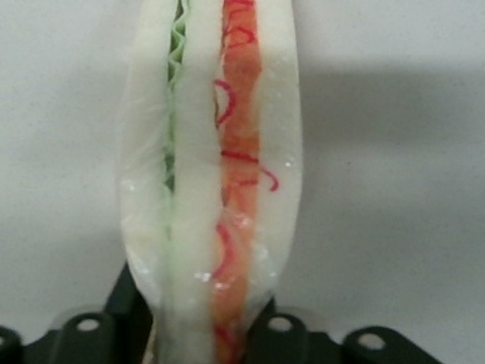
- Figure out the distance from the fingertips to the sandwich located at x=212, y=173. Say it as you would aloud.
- five centimetres
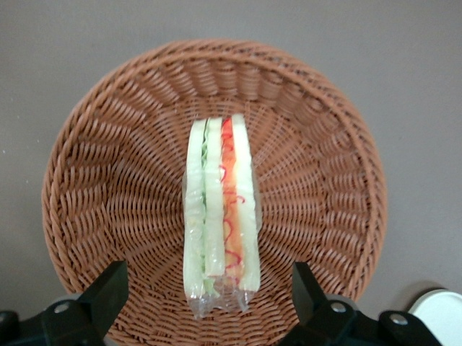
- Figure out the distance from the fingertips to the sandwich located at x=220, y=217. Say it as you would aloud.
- three centimetres
